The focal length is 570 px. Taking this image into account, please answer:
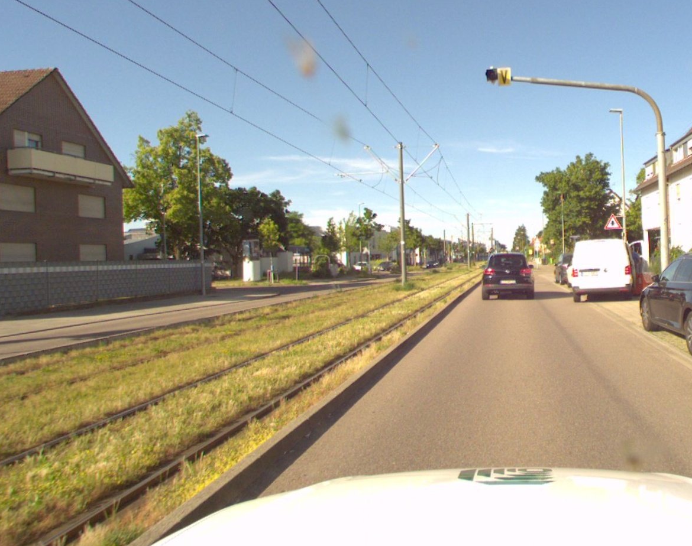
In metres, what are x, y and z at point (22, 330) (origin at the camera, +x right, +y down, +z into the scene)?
(-8.19, 1.47, 18.28)

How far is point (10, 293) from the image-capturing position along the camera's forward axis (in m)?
23.6

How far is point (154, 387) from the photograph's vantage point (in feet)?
26.1

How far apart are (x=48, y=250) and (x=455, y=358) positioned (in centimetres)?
3055

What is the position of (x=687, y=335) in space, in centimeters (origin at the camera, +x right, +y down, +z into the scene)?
(489, 92, 735)

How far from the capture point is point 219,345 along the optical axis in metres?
11.5

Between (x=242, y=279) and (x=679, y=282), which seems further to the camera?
(x=242, y=279)

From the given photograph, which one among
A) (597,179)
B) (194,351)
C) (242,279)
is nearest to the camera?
(194,351)

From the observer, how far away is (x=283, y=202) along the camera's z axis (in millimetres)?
62915

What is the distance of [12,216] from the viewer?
32336 mm

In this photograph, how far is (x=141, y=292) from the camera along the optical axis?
30261mm

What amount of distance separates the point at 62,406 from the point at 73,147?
1244 inches

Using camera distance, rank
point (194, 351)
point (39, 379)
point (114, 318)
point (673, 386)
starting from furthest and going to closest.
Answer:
point (114, 318)
point (194, 351)
point (39, 379)
point (673, 386)

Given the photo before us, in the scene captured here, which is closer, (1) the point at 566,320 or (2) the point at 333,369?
(2) the point at 333,369

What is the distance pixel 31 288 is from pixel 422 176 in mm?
15949

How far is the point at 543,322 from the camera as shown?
1201cm

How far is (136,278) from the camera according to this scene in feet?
97.8

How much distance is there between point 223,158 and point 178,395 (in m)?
45.7

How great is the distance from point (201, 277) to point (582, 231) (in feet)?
149

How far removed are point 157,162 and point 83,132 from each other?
15843 mm

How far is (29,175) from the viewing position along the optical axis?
3259 centimetres

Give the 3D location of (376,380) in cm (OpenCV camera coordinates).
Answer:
(45, 131, 729)
